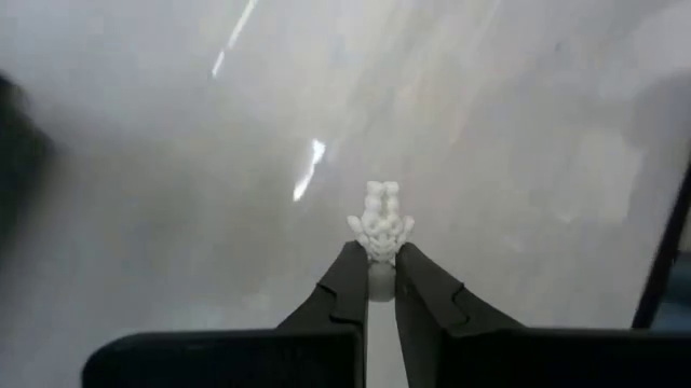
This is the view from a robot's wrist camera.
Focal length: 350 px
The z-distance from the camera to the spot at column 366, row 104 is 154 millimetres.
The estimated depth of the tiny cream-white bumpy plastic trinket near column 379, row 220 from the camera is 102 millimetres.
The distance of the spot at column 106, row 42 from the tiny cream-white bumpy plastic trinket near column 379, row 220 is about 119 millimetres.
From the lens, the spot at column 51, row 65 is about 122 millimetres away.
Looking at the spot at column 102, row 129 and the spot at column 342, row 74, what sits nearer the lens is the spot at column 102, row 129.
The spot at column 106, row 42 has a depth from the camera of 126 millimetres.
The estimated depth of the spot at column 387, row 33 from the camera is 154 millimetres.
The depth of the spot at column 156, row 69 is 131 millimetres.
